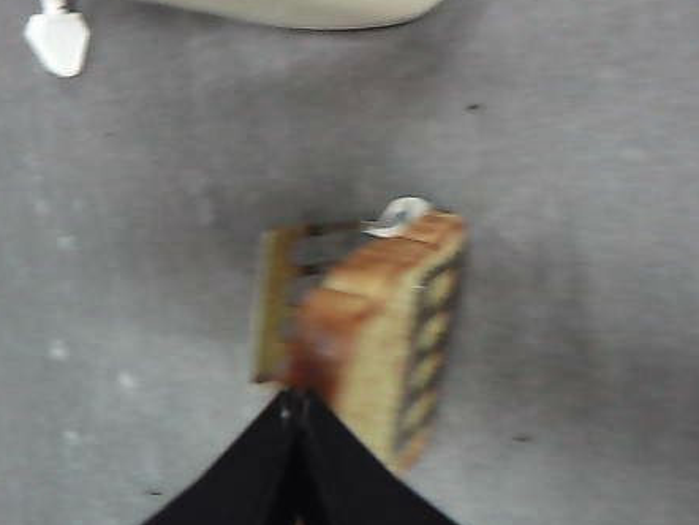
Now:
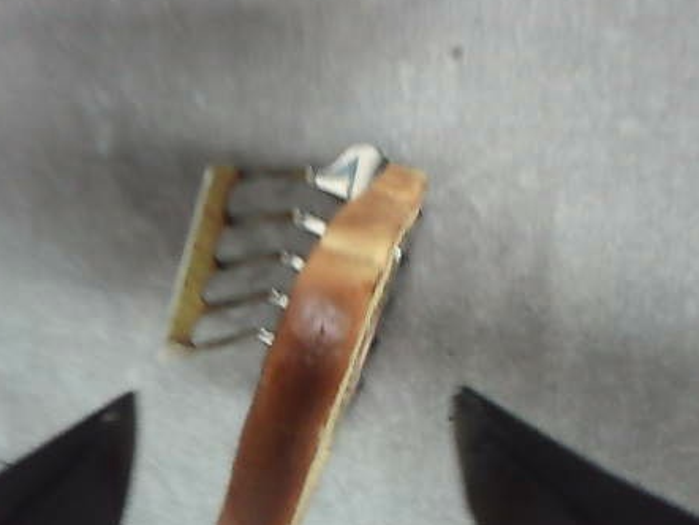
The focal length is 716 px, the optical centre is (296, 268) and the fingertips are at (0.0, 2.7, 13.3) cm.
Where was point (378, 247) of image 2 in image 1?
[373, 283]
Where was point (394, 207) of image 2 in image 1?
[406, 248]
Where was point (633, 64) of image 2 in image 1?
[628, 98]
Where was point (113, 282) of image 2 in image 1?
[223, 331]
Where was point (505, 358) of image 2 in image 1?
[557, 378]
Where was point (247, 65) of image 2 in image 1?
[306, 139]
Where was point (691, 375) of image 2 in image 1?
out of view
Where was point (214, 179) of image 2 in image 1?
[275, 240]
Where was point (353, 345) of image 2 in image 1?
[347, 364]
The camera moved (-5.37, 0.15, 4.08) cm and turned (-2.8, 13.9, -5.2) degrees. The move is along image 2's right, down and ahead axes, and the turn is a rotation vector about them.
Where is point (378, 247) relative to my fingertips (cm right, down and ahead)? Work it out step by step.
Match in image 1: (373, 283)
Lens distortion: small
Corrected for the turn = (373, 283) rotated by (2.8, -13.9, 5.2) degrees = (199, 247)
Shift in x = 199 − 378 = -179 px
Pixels from centre = 199 − 296 = -97 px
Depth = (focal length × move right − pixels from centre × move ahead) ÷ shift = (716 × (-5.37) − (-97) × 4.08) ÷ (-179) = (-3844.92 − (-395.76)) ÷ (-179) = -3449.16 ÷ (-179) = 19.3 cm
Right of the camera = (x − centre x) × depth ÷ focal length = (378 − 296) × 19.3 ÷ 716 = 2.2 cm
Down from the camera = (y − centre y) × depth ÷ focal length = (247 − 268) × 19.3 ÷ 716 = -0.6 cm
Offset = (right, down, depth) − fingertips = (2.2, -0.6, 19.3) − (0.0, 2.7, 13.3) = (2.2, -3.3, 6.0) cm
Between the fingers? no
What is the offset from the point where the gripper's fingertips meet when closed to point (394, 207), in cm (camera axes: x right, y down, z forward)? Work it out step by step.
Match in image 1: (406, 248)
Lens distortion: small
Corrected for the turn = (406, 248) rotated by (2.8, -13.9, 5.2) degrees = (234, 215)
Shift in x = 234 − 394 = -160 px
Pixels from centre = 234 − 296 = -62 px
Depth = (focal length × move right − pixels from centre × move ahead) ÷ shift = (716 × (-5.37) − (-62) × 4.08) ÷ (-160) = (-3844.92 − (-252.96)) ÷ (-160) = -3591.96 ÷ (-160) = 22.4 cm
Right of the camera = (x − centre x) × depth ÷ focal length = (394 − 296) × 22.4 ÷ 716 = 3.1 cm
Down from the camera = (y − centre y) × depth ÷ focal length = (207 − 268) × 22.4 ÷ 716 = -1.9 cm
Offset = (right, down, depth) − fingertips = (3.1, -1.9, 22.4) − (0.0, 2.7, 13.3) = (3.1, -4.6, 9.1) cm
Between the fingers? no
